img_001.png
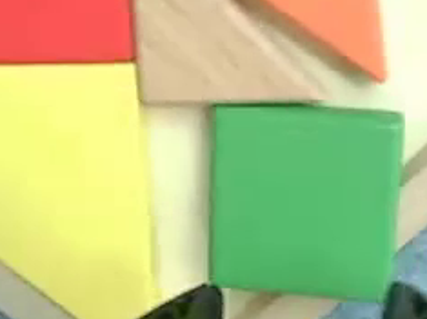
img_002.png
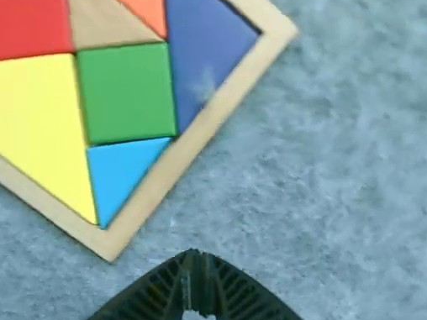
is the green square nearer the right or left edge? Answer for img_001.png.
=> right
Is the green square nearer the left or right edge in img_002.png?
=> left
